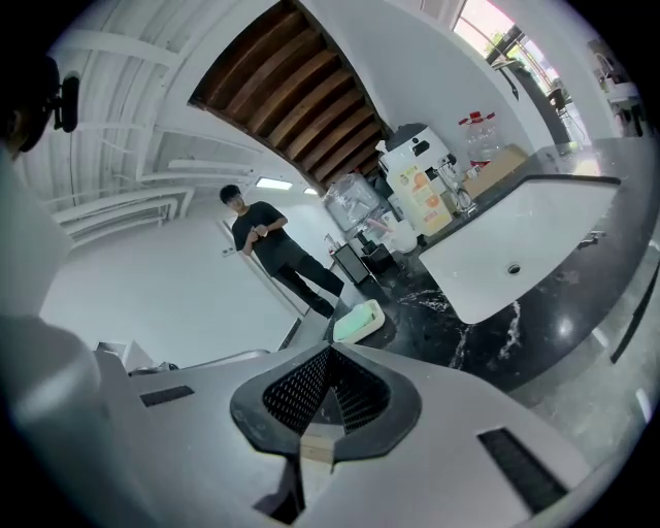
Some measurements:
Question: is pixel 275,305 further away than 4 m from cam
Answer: No

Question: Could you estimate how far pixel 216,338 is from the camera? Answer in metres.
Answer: It's about 1.28 m away.

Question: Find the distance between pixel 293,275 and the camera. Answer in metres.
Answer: It's about 1.48 m away.

